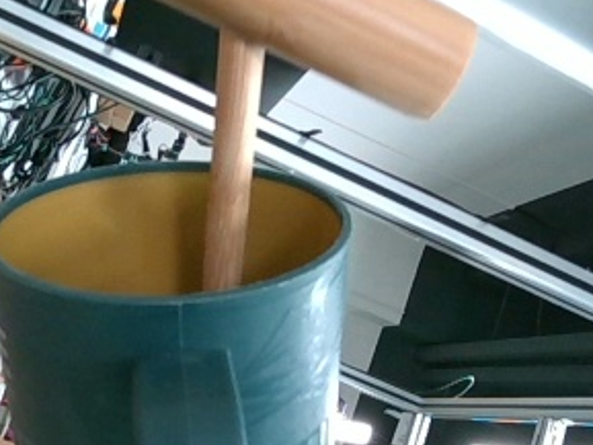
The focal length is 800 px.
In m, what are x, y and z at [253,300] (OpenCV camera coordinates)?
(-0.008, 0.014, 0.142)

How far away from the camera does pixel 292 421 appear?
158 millimetres

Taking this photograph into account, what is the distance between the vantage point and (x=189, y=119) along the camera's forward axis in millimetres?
805

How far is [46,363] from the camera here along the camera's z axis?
0.485ft

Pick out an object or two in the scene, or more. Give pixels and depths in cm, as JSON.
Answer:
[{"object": "cup", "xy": [78, 386], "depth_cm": 14.5}]

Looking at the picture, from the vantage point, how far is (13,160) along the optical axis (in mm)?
1498

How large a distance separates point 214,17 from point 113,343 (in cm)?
6.9

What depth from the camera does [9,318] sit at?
0.153 m

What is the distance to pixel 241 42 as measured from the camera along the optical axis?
0.166m

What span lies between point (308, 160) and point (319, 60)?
2.179 feet

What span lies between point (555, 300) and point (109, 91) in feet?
1.798

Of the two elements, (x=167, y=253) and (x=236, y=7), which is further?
(x=167, y=253)

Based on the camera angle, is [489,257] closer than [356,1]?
No

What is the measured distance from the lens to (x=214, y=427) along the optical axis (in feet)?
0.424

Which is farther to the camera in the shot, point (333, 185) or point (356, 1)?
point (333, 185)

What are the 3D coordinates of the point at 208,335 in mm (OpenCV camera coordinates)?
(-16, 20, 141)

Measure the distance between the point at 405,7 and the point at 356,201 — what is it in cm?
68.3

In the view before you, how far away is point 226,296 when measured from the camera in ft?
0.461
